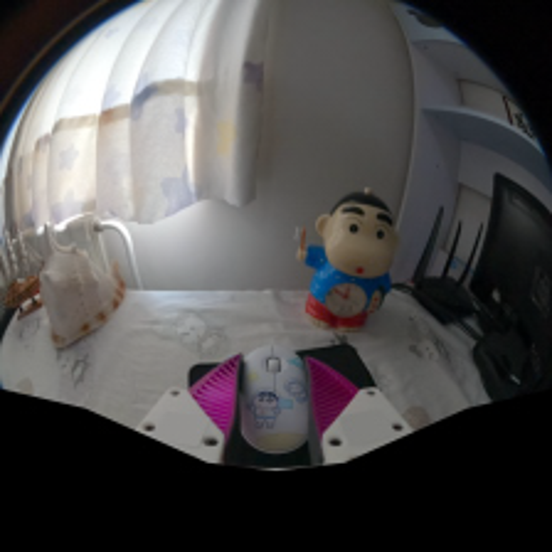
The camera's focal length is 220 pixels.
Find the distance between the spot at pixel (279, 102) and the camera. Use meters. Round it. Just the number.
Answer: 0.40
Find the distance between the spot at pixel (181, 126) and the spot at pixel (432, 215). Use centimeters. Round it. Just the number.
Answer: 81
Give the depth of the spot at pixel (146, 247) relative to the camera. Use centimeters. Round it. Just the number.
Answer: 57
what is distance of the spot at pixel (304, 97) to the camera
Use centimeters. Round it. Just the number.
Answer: 39
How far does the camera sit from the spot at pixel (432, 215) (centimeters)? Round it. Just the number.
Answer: 59
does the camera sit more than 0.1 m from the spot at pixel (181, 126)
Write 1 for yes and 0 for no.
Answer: 1
